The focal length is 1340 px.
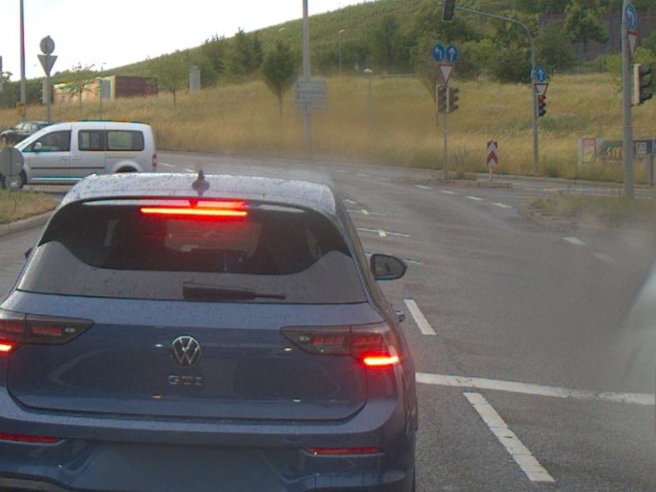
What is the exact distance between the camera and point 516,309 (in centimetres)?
1494

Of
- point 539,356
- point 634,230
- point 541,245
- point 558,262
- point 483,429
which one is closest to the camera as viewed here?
point 483,429

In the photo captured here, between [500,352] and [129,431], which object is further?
[500,352]

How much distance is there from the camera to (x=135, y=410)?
4.69 m

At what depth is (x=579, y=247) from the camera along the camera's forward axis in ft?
76.7

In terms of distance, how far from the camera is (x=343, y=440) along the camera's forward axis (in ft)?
15.4

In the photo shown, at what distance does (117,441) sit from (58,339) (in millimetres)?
418

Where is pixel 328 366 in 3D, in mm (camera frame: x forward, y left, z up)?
(4734, 0, -399)

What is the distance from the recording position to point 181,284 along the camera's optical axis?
4.85 m

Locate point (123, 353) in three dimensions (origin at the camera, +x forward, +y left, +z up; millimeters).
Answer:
(4684, 717, -359)

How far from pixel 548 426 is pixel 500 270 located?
11072 millimetres

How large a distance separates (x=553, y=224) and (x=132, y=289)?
23.5 metres

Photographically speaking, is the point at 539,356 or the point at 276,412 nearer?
the point at 276,412

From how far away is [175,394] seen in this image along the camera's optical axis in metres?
4.69

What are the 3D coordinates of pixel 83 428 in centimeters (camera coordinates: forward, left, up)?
(465, 85, -60)

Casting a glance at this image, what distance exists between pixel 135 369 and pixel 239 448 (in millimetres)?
450

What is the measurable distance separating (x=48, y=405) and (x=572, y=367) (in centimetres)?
685

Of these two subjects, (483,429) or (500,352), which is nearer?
(483,429)

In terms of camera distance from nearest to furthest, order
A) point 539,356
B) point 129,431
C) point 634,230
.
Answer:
point 129,431
point 539,356
point 634,230

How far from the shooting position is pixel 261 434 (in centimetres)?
470

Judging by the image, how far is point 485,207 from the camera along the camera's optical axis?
106ft

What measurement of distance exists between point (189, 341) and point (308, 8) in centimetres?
6400

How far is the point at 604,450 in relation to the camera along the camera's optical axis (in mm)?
7650
